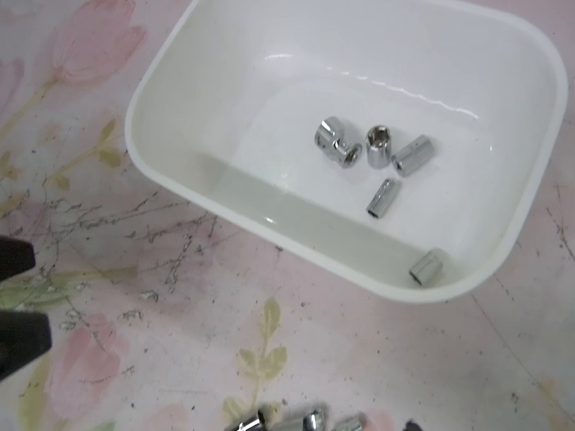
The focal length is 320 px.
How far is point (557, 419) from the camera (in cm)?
18.5
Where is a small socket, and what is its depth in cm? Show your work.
Pixel: (383, 198)
Edges: (372, 216), (395, 180)
Span in the image = √((395 − 372)² + (216 − 180)²) = 43 px
Real span ≈ 3.0 cm
Depth = focal length × real span ÷ span in the image = 320 × 3.0 ÷ 43 = 22.3 cm
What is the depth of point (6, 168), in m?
0.310
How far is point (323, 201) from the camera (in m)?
0.241
